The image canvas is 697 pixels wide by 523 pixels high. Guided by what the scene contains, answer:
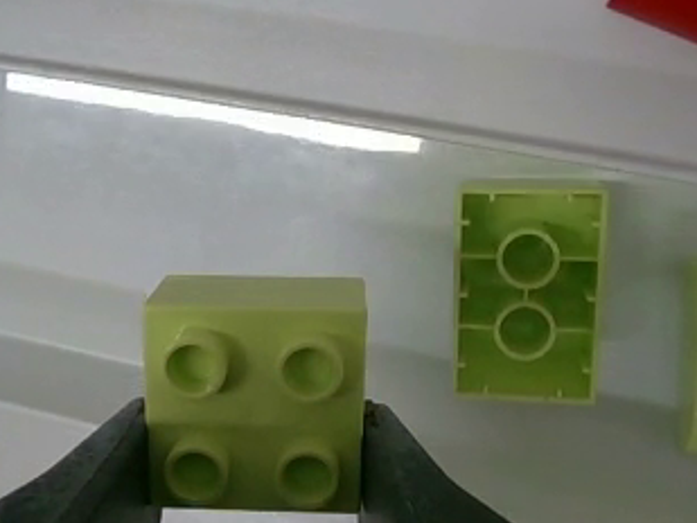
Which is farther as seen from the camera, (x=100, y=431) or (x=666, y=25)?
(x=666, y=25)

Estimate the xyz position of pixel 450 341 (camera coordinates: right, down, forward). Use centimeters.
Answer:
(2.5, 2.0, 22.2)

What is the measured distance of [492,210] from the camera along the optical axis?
0.644 feet

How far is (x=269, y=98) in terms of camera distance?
21.9cm

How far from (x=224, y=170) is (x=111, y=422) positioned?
10.7 cm

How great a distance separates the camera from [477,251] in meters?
0.199

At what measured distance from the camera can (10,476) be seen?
0.823 feet

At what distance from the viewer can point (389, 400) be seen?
22.7 centimetres

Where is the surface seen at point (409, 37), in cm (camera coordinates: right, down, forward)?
(1.4, -5.2, 21.1)

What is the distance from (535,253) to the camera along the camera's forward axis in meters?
0.197

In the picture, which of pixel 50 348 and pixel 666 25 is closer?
pixel 666 25

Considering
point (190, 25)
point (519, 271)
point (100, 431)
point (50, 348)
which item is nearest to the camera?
point (100, 431)

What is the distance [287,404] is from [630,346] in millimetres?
115

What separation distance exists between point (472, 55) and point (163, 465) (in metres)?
0.125

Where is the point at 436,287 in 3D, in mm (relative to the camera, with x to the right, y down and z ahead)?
(21, 7, 221)

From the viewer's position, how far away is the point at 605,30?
20.4 cm

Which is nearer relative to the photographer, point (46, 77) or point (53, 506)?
point (53, 506)

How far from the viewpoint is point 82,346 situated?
0.785 feet

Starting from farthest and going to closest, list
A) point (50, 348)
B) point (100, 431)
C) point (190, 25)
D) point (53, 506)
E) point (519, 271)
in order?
1. point (50, 348)
2. point (190, 25)
3. point (519, 271)
4. point (100, 431)
5. point (53, 506)

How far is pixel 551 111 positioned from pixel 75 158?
0.395 feet

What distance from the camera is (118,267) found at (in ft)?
0.766

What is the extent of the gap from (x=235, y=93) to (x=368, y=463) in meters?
0.125

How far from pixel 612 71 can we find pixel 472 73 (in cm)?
3.1
